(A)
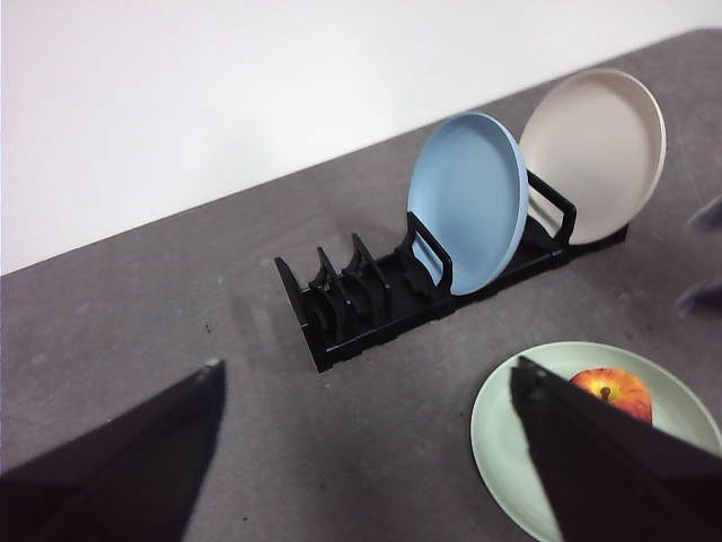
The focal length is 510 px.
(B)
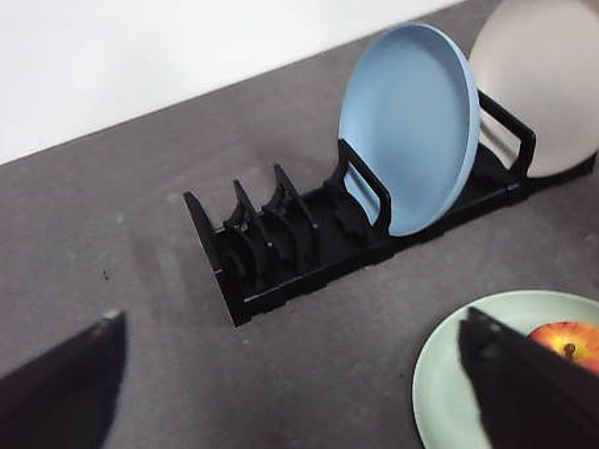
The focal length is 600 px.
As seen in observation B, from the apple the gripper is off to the left.
